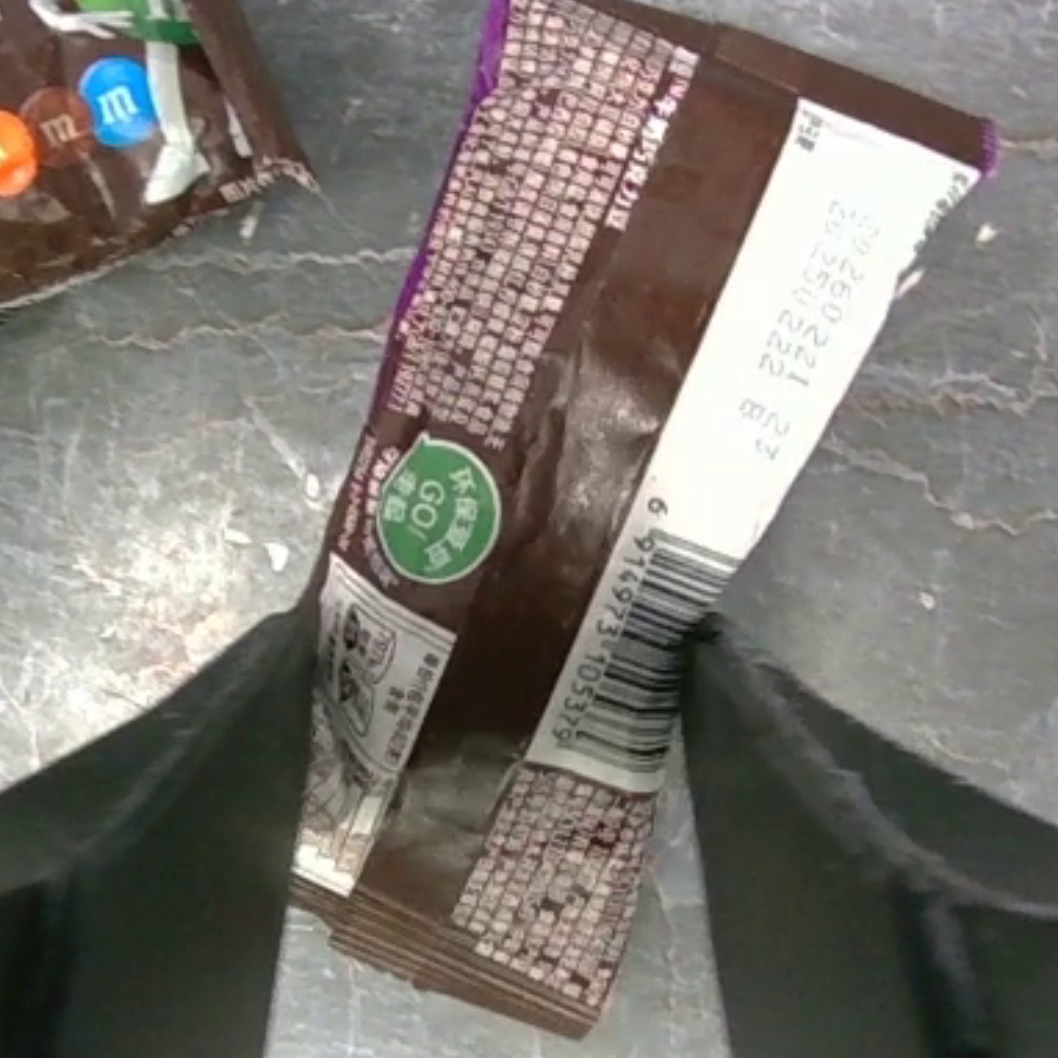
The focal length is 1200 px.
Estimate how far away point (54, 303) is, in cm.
15.8
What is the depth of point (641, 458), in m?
0.132
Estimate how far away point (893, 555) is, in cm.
15.6
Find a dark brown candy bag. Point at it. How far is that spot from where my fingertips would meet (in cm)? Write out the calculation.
Where the fingertips would meet: pixel (493, 637), depth: about 15.0 cm
Dark brown candy bag: pixel (704, 186), depth: about 13.0 cm
Ahead = object depth - fingertip depth = 13.0 - 15.0 = -2.0 cm
Right of the fingertips: about 2.3 cm
Down from the fingertips: about -5.1 cm
Straight-line distance = sqrt(ahead^2 + right^2 + down^2) = sqrt((-2.0)^2 + 2.3^2 + (-5.1)^2) = 5.9 cm
